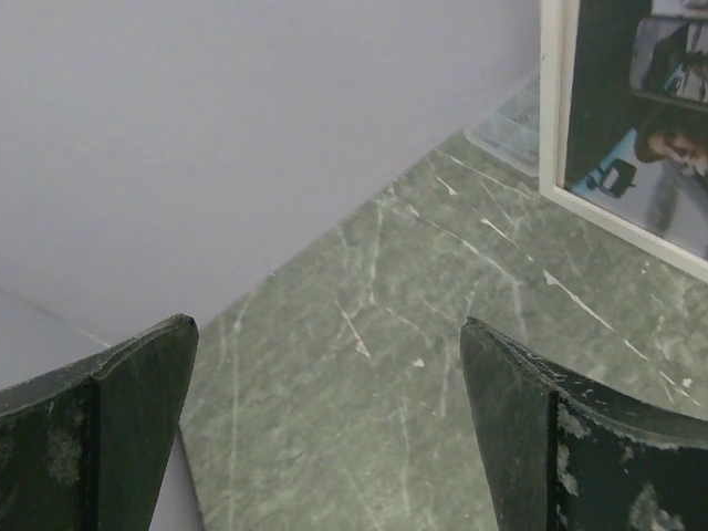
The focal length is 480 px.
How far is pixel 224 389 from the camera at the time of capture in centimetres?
65.9

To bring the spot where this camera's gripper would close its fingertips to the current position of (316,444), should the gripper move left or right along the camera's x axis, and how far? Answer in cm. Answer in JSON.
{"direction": "left", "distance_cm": 3.5}

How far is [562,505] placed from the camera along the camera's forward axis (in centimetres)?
8.0

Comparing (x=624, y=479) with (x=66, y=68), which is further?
(x=66, y=68)

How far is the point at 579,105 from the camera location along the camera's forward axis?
480 millimetres

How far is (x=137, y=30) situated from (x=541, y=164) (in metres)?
0.462

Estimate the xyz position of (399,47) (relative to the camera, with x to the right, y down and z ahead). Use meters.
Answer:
(0.058, -0.278, 0.608)

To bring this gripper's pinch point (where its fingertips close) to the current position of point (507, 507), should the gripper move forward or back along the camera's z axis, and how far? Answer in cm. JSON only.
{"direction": "back", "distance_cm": 4.3}

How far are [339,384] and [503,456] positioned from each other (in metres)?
0.493

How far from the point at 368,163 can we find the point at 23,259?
0.462 metres

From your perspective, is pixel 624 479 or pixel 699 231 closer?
pixel 624 479

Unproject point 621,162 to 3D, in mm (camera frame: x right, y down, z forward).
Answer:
(269, -104, 483)

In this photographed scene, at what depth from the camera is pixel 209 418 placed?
2.114 feet

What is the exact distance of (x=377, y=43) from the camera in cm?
59.2

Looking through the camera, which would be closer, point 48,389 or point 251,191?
point 48,389

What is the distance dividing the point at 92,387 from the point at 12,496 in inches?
0.93

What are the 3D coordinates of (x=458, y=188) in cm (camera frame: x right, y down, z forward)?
(14.6, -10.8, 67.3)

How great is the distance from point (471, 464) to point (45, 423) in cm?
47.1

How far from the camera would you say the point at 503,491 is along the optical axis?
0.108 m

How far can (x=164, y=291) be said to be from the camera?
26.75 inches

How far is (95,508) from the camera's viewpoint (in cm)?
8.9

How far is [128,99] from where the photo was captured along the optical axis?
0.506 meters

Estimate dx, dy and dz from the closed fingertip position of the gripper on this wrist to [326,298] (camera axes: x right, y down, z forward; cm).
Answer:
(-2.9, 2.7, 51.9)

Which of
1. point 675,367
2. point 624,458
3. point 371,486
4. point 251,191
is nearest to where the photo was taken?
point 624,458

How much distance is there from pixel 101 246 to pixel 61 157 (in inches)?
4.91

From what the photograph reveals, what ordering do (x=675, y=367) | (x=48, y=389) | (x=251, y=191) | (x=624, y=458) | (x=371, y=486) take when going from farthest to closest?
(x=251, y=191) → (x=371, y=486) → (x=675, y=367) → (x=48, y=389) → (x=624, y=458)

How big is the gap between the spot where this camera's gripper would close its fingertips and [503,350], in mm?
58
